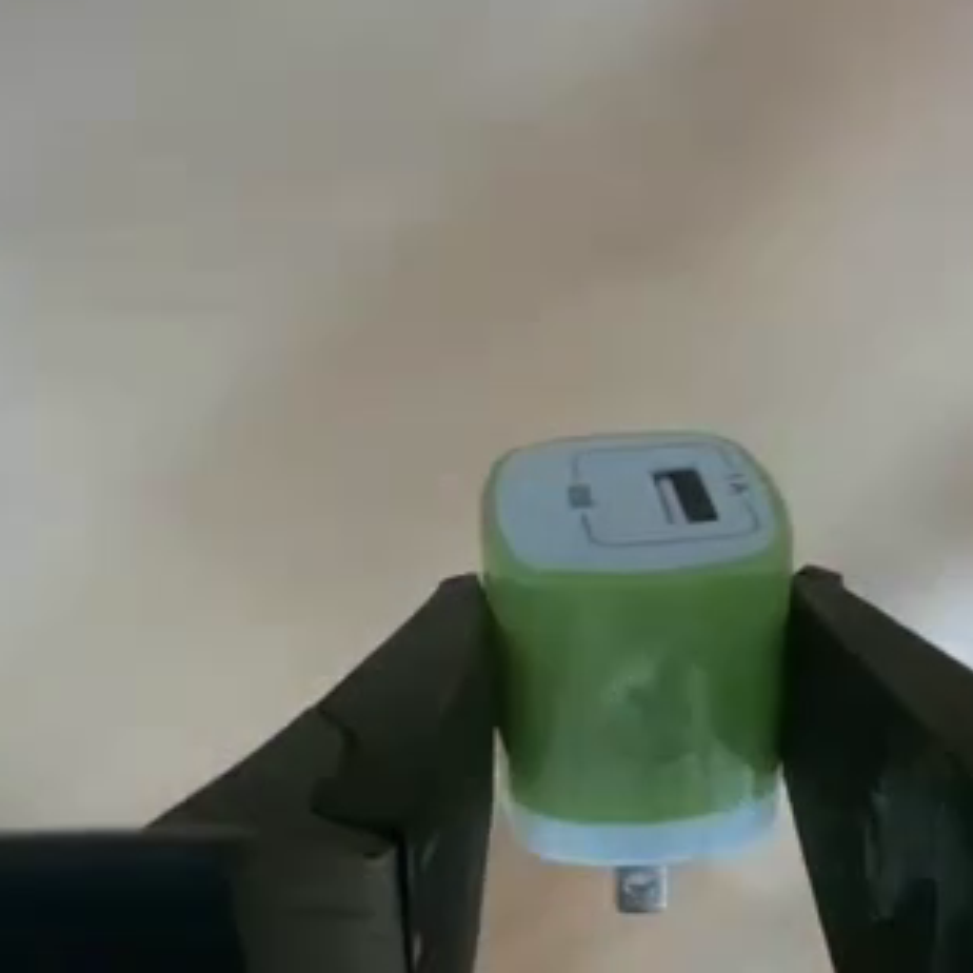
distance camera the green charger block near x=636, y=519
Round it. Answer in a sentence.
Answer:
The range from the camera to the green charger block near x=636, y=519 is 10 centimetres.
5.9 centimetres wide hole, the green charger block near x=636, y=519 pass or not
Answer:
Yep.
